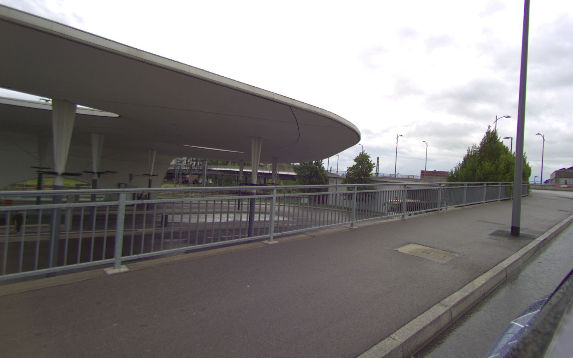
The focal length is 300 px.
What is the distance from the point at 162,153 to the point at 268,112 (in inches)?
1182

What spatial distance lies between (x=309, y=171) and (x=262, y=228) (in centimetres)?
3339

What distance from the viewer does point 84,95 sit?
34.2 ft

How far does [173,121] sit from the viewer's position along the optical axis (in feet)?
47.6

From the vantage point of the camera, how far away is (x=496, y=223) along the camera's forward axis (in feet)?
26.8

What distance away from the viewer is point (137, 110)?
12.4m

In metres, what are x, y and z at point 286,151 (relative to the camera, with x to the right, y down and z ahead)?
(0.28, -1.99, 24.86)

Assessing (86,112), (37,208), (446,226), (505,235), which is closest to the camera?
(37,208)

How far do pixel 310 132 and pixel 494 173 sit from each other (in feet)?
33.9

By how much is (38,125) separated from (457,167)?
27133 mm

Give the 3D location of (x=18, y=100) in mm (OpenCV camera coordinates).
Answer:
(-14749, -4022, 16550)

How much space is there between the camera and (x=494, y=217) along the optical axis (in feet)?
30.2

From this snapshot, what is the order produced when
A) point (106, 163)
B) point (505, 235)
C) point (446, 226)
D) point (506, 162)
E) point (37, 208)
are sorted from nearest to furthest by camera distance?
point (37, 208) → point (505, 235) → point (446, 226) → point (506, 162) → point (106, 163)

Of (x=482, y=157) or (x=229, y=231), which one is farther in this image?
(x=229, y=231)

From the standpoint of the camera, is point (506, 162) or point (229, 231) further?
point (229, 231)

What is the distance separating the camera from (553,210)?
39.1 ft

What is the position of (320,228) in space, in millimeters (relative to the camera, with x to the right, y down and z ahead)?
(3964, 5244, 30675)

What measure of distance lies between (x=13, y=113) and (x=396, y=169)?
53.3 m

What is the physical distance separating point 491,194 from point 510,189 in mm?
3293

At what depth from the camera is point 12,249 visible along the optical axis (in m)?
15.2

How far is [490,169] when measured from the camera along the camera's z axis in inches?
643

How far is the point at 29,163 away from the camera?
34.4 m
